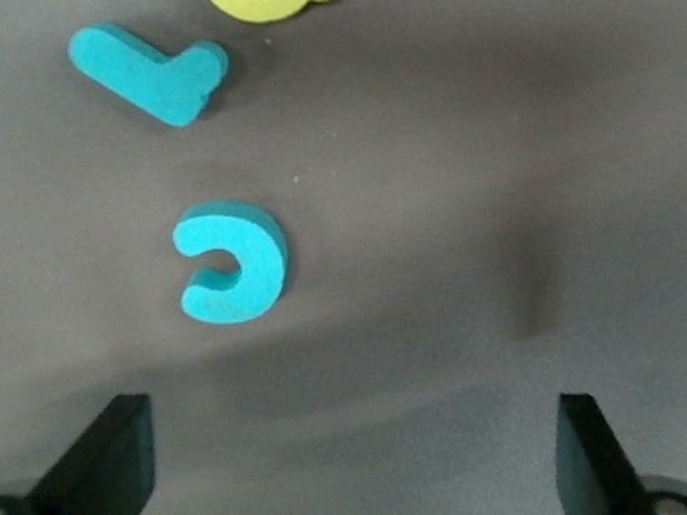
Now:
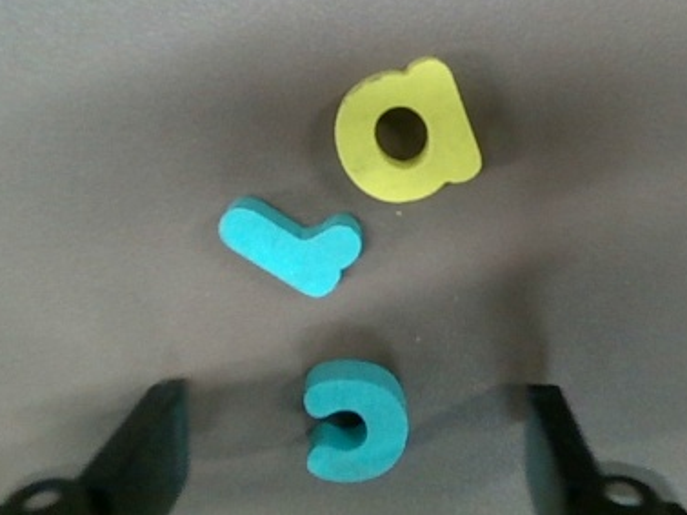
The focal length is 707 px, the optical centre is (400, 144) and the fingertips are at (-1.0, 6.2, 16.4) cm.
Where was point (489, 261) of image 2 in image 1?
[366, 93]
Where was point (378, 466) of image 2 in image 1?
[255, 306]
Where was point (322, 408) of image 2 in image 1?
[194, 246]
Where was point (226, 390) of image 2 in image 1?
[99, 235]
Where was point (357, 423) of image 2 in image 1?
[232, 264]
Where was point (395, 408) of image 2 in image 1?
[269, 247]
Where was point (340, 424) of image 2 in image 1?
[218, 268]
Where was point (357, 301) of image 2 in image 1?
[230, 136]
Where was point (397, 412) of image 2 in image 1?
[271, 251]
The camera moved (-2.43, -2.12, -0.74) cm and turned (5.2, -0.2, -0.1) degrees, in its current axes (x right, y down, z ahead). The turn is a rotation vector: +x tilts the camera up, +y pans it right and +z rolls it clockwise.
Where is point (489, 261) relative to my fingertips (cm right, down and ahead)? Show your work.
Same point in image 1: (366, 93)
Lens distortion: small
With the camera's turn undone = (366, 93) rotated by (-5.2, 0.2, 0.1) degrees = (369, 157)
Shift in x = 369 - 489 = -120 px
Pixels from centre = 369 - 400 = -31 px
Depth = (focal length · move right - pixels from centre · move ahead) / shift = (707 · (-2.43) - (-31) · (-0.74)) / (-120) = (-1718.01 - 22.94) / (-120) = -1740.95 / (-120) = 14.5 cm
Right of the camera = (x - centre x) · depth / focal length = (489 - 400) · 14.5 / 707 = 1.8 cm
Down from the camera = (y - centre y) · depth / focal length = (261 - 144) · 14.5 / 707 = 2.4 cm
Offset = (right, down, depth) - fingertips = (1.8, 2.4, 14.5) - (-1.0, 6.2, 16.4) = (2.8, -3.8, -1.9) cm
Is that point where the fingertips would close? no
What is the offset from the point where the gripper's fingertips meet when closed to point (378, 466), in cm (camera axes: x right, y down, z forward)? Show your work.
Same point in image 1: (255, 306)
Lens distortion: small
With the camera's turn undone = (255, 306) rotated by (-5.2, 0.2, 0.1) degrees = (254, 375)
Shift in x = 254 - 378 = -124 px
Pixels from centre = 254 - 400 = -146 px
Depth = (focal length · move right - pixels from centre · move ahead) / shift = (707 · (-2.43) - (-146) · (-0.74)) / (-124) = (-1718.01 - 108.04) / (-124) = -1826.05 / (-124) = 14.7 cm
Right of the camera = (x - centre x) · depth / focal length = (378 - 400) · 14.7 / 707 = -0.5 cm
Down from the camera = (y - centre y) · depth / focal length = (466 - 144) · 14.7 / 707 = 6.7 cm
Offset = (right, down, depth) - fingertips = (-0.5, 6.7, 14.7) - (-1.0, 6.2, 16.4) = (0.5, 0.5, -1.7) cm
Is that point where the fingertips would close? yes
